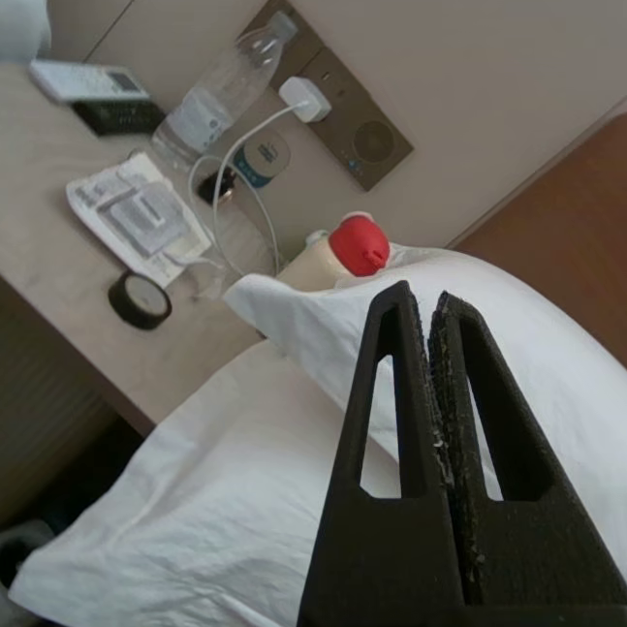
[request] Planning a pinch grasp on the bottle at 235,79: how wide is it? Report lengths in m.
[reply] about 0.072 m
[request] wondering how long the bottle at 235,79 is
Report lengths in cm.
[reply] about 24.9 cm
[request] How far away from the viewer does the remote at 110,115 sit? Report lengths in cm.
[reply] about 79.3 cm
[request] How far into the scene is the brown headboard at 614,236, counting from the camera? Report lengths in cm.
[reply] about 85.3 cm
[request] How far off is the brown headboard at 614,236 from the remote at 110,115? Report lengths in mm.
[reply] about 683 mm
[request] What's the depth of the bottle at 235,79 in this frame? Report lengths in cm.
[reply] about 82.9 cm
